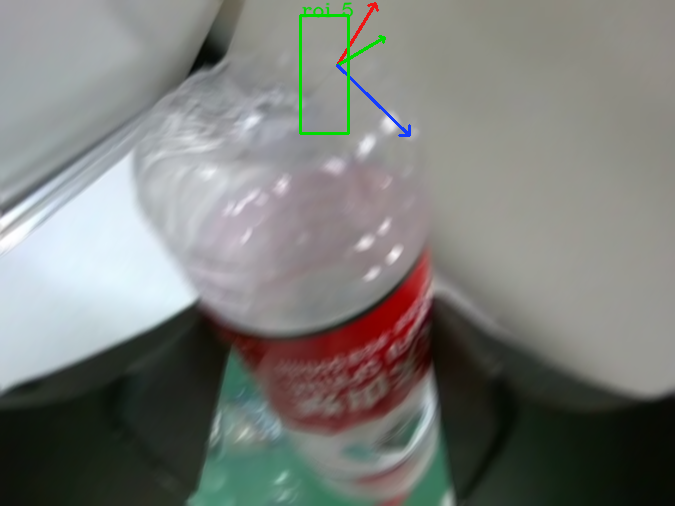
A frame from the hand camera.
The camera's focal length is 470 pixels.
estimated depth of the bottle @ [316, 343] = 9.8 cm
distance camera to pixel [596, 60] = 43.8 cm
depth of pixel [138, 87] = 57.2 cm
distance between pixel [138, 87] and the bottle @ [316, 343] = 57.5 cm
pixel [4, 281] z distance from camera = 46.7 cm
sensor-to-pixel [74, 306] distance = 48.8 cm
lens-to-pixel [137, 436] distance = 8.4 cm
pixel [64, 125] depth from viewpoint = 49.2 cm
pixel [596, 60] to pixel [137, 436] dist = 50.2 cm
